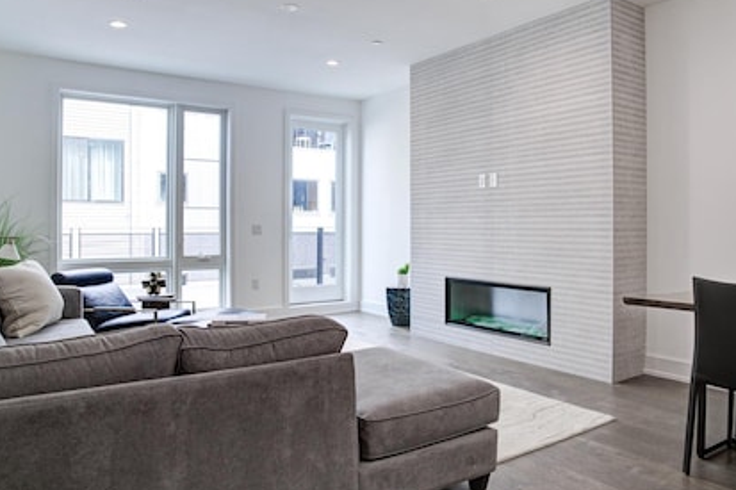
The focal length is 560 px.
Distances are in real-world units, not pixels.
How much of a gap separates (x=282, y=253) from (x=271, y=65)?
2.31m

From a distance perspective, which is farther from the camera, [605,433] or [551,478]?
[605,433]

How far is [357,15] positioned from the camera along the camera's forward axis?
14.2 feet

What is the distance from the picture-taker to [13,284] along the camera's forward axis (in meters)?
3.59

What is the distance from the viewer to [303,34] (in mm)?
4793

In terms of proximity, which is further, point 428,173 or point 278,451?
point 428,173

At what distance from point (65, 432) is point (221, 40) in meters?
4.15

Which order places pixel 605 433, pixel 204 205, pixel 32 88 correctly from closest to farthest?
pixel 605 433, pixel 32 88, pixel 204 205

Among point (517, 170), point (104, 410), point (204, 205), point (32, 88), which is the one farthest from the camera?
point (204, 205)

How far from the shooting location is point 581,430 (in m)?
3.14

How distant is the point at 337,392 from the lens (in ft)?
6.60

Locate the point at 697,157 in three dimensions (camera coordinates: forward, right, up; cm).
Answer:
(393, 240, 64)

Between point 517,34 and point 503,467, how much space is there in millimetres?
3502

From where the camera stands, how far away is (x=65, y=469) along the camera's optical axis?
1.56 meters

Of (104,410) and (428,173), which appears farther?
(428,173)

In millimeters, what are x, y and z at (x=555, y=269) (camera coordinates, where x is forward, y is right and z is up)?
(4412, 1498, -192)

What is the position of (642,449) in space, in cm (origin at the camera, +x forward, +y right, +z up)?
(288, 141, -105)

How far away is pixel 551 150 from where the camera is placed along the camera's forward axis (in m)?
4.40

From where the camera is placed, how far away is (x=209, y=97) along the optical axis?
6420 mm

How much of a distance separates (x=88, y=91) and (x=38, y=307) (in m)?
3.04

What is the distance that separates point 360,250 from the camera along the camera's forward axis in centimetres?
754

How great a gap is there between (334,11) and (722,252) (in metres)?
3.35

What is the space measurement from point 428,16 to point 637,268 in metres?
2.55
